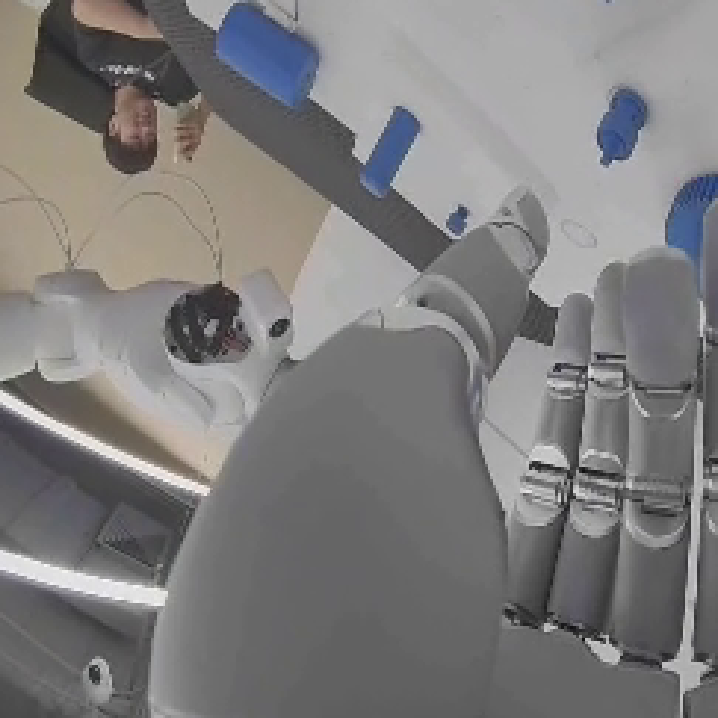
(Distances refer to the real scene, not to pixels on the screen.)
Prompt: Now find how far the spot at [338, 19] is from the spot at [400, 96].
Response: 44 mm

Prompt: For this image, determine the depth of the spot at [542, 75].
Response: 121 mm

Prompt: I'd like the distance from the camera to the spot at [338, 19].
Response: 175 mm

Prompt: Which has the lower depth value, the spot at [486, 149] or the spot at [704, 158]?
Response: The spot at [704, 158]

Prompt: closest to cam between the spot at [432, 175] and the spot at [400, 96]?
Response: The spot at [400, 96]

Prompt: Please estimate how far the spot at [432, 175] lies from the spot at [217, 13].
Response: 182 mm

